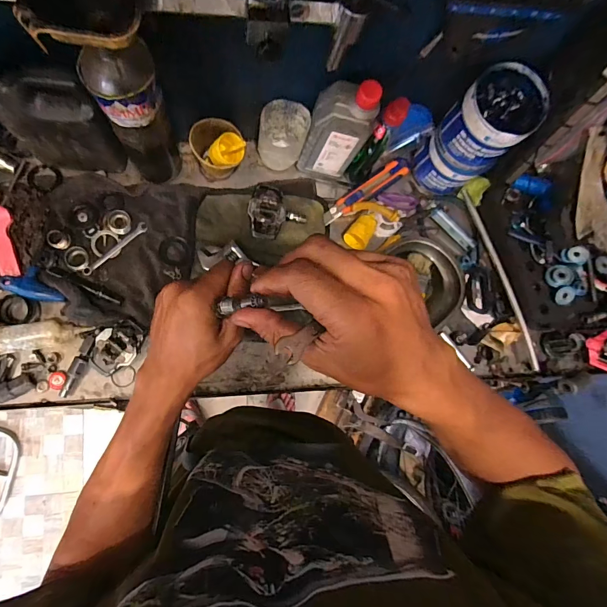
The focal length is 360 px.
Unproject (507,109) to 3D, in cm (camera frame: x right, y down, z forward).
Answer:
(28.4, -27.3, 56.2)

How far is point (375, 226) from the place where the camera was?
638mm

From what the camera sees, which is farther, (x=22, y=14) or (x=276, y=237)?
(x=276, y=237)

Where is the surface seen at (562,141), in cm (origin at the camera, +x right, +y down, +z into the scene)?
(37.1, -23.3, 58.4)

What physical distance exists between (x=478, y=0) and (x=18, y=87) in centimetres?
50.1

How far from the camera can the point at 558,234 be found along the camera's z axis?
631 millimetres

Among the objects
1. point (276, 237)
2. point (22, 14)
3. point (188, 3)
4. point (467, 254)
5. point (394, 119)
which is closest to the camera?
point (22, 14)

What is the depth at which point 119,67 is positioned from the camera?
35.6 cm

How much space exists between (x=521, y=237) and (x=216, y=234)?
502 mm

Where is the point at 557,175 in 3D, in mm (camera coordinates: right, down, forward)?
(387, -195, 618)

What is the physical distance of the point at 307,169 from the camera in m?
0.63

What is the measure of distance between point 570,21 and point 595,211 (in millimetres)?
285

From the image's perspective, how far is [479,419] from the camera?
0.30 metres

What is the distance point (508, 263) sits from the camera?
2.149ft

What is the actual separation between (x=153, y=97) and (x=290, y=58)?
0.20m

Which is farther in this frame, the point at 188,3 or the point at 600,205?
the point at 600,205

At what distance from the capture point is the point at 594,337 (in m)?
0.65

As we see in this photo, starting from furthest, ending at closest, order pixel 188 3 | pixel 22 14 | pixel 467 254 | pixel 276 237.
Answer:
pixel 467 254 → pixel 276 237 → pixel 188 3 → pixel 22 14

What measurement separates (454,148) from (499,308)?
0.27m

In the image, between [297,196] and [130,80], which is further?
[297,196]

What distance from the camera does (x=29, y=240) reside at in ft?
1.78

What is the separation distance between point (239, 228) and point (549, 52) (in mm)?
450

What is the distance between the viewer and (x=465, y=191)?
68.5cm
